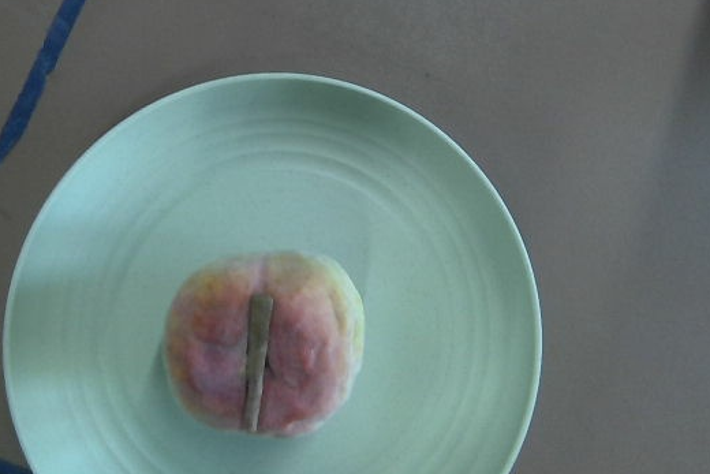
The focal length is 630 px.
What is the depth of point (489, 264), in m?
0.284
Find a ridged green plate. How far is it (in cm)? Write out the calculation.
Pixel: (253, 161)
Opposite edges: (11, 290), (534, 290)
Size in pixels = 534 - 11 = 523 px
Real size ~ 22.4 cm
Depth = focal length * real size / size in pixels = 630 * 22.4 / 523 = 27.0 cm
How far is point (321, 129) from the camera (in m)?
0.292
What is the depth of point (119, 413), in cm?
28.2
